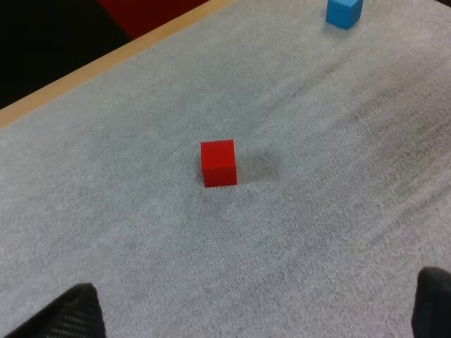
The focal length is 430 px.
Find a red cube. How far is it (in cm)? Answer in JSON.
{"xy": [219, 163], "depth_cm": 46.5}
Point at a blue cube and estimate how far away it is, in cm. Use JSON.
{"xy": [344, 12], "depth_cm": 61.8}
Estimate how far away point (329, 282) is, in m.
0.42
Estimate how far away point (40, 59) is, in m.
0.79
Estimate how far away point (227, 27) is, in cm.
66.3
